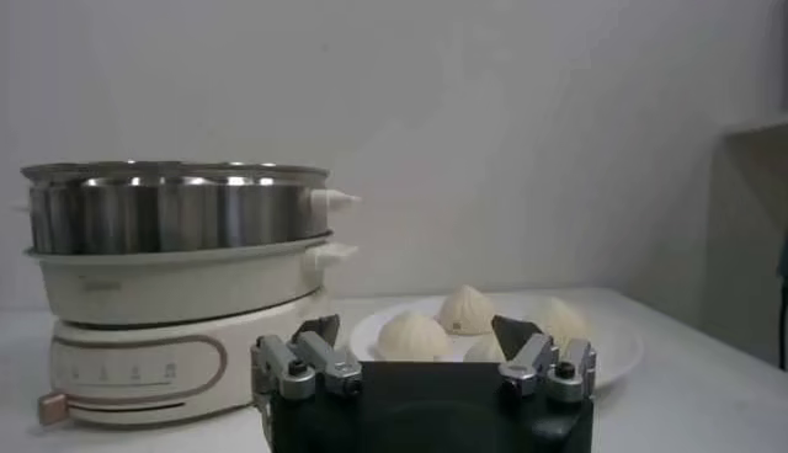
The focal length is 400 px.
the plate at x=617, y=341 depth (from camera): 18.6 inches
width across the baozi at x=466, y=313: 3.0 inches
